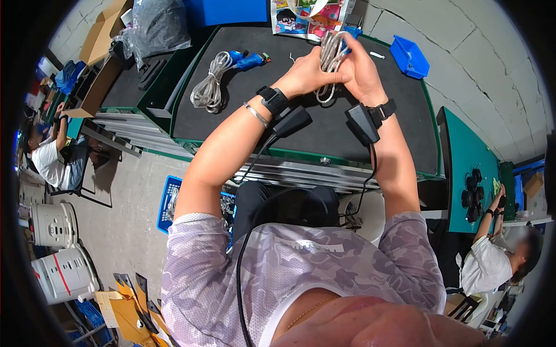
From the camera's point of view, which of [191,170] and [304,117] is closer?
[191,170]

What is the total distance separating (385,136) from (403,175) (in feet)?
0.267

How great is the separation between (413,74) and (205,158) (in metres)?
0.628

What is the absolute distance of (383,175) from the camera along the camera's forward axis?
310 millimetres

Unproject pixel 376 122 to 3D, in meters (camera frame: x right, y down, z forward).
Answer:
(0.147, -0.088, 0.260)

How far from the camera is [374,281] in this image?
0.206 meters

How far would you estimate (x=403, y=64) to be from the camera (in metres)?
0.386

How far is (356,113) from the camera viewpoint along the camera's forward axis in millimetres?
260

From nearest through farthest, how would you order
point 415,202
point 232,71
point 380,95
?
1. point 380,95
2. point 415,202
3. point 232,71

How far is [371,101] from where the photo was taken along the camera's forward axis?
26.4 centimetres

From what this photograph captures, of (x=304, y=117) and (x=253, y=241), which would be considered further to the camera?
(x=304, y=117)

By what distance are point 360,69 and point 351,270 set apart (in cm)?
31.6

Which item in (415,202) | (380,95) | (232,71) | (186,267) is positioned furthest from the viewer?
(232,71)

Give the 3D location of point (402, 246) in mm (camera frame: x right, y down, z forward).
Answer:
(196, 121, 239)

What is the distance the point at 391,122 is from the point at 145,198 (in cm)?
156.7

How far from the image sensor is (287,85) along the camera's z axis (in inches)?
10.33

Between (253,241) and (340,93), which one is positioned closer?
(253,241)

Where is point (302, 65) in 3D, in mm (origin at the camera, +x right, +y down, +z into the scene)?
(25, -187, 260)

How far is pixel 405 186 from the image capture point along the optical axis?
28.4cm

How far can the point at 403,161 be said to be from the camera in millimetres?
277

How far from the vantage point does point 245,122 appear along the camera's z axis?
26.8cm

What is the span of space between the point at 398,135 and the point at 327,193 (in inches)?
18.68

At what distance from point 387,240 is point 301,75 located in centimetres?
33.0
